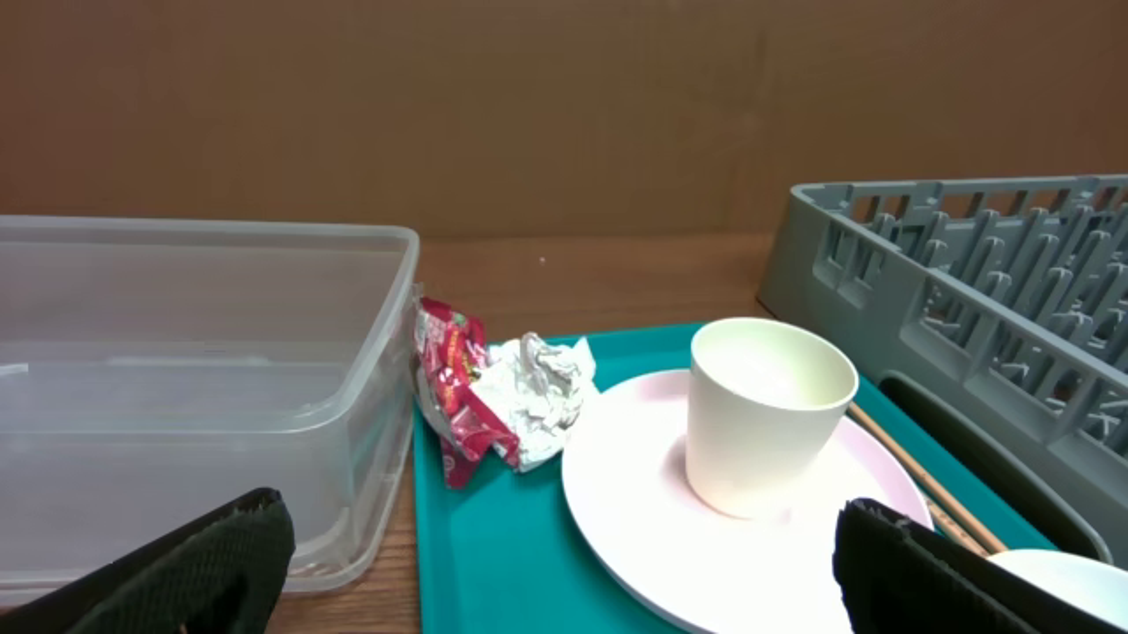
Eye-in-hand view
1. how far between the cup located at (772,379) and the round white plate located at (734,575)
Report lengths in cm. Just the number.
10.0
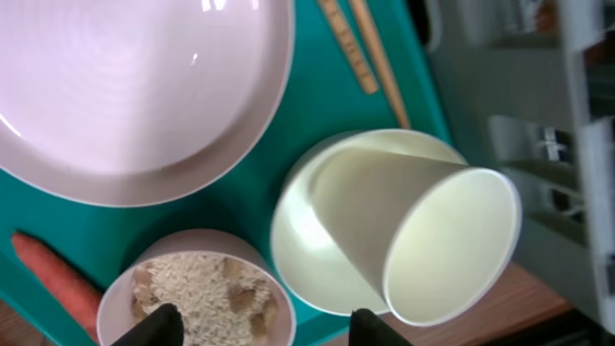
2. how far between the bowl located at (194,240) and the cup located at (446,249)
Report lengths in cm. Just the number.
13.7
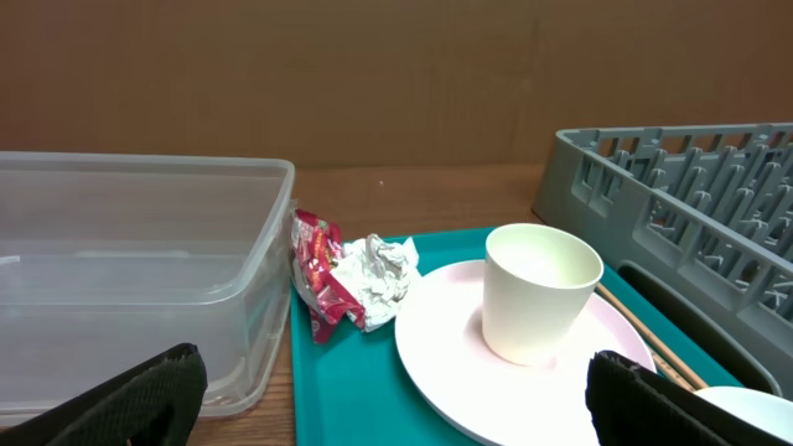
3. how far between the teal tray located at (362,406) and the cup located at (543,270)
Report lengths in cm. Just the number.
16.3
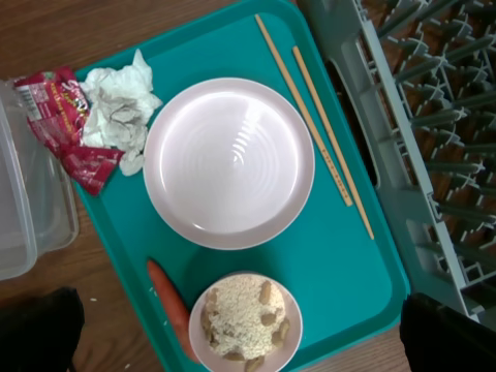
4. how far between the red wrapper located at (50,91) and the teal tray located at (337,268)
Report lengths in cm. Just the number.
36.9
